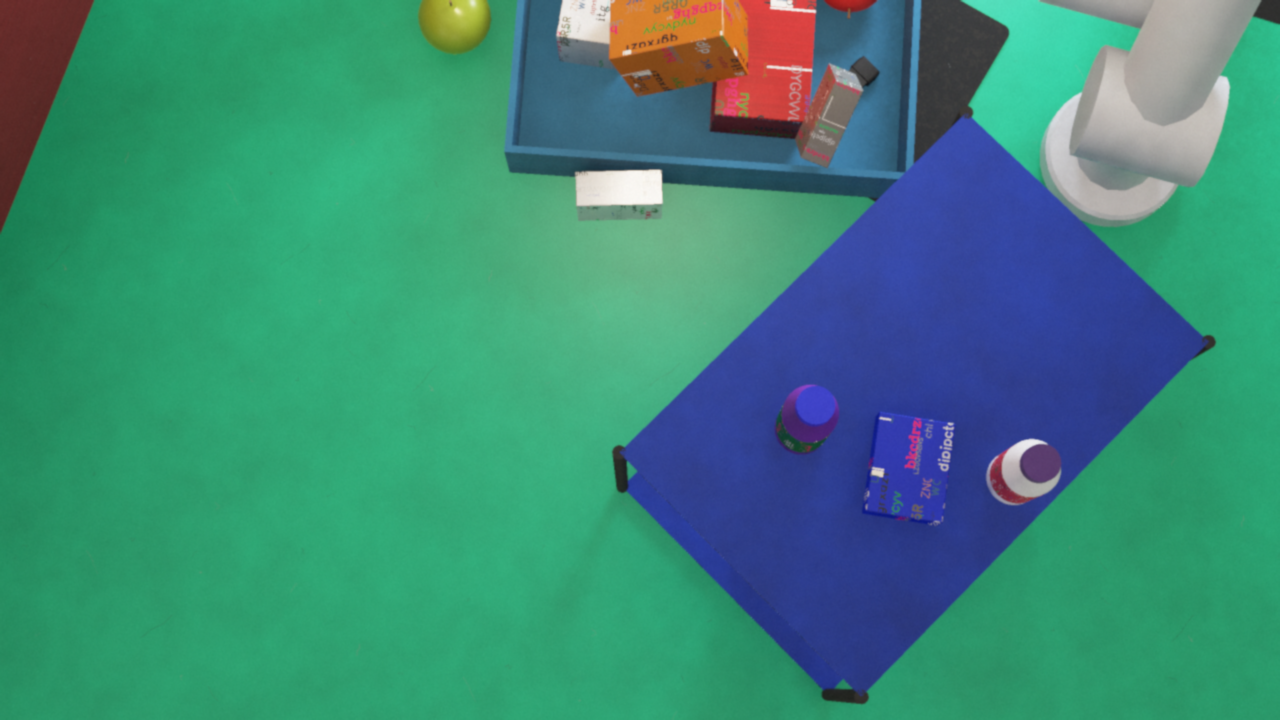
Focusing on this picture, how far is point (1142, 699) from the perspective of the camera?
1799 millimetres

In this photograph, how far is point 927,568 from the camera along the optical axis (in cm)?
153.8

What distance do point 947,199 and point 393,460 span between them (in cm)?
61.4

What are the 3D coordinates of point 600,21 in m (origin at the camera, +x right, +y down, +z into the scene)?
(-0.039, -0.335, 1.831)

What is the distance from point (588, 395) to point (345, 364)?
0.806ft

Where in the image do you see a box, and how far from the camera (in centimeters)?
(619, 195), 182.2 centimeters

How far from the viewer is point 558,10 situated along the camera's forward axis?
191.3 centimetres

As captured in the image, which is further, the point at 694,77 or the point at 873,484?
the point at 694,77

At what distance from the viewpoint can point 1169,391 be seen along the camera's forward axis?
6.072ft

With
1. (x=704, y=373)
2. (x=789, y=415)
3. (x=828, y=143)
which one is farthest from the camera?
(x=828, y=143)

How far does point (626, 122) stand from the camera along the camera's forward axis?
189.3cm

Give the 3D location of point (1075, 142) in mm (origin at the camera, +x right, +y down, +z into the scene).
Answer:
(411, -205, 1748)

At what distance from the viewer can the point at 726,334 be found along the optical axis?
73.25 inches

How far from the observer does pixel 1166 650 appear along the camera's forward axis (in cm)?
180.7

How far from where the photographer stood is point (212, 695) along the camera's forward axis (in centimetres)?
179.9

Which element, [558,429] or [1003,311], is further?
[558,429]

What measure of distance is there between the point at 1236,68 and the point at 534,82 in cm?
72.3

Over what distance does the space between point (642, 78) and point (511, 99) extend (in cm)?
13.1
